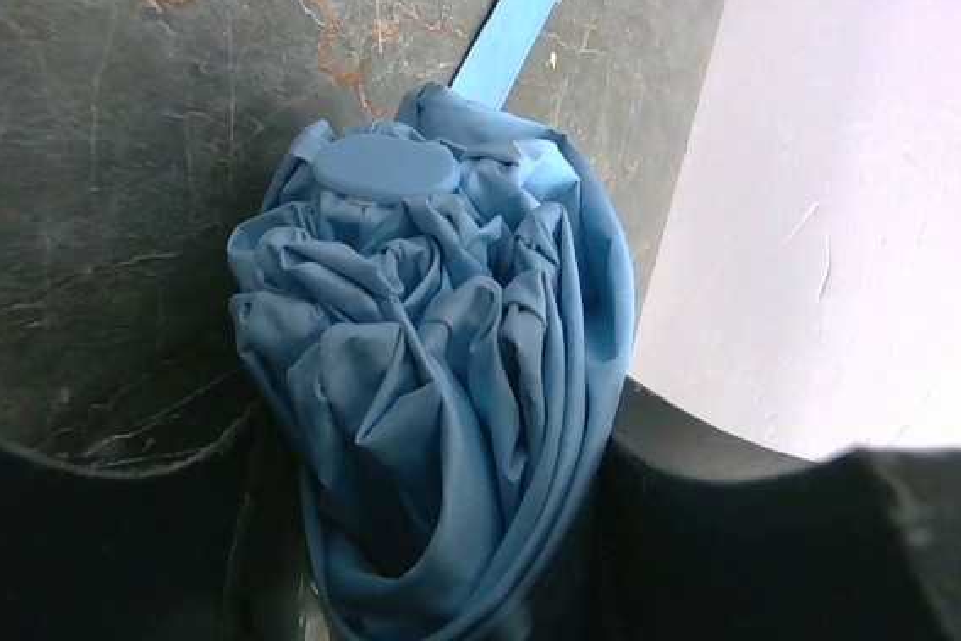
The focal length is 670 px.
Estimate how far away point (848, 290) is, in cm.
66.4
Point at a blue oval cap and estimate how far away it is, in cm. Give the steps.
Location: (379, 168)
Edges: (316, 158), (458, 181)
Apparent size = √((458 - 316)² + (181 - 158)²) = 144 px
True size ≈ 2.2 cm
Depth = focal length × true size / apparent size = 670 × 2.2 / 144 = 10.2 cm
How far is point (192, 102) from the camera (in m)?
0.105
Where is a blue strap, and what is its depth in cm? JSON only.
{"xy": [488, 73], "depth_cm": 20.2}
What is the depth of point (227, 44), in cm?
10.8
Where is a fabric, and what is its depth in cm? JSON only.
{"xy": [435, 344], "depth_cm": 8.6}
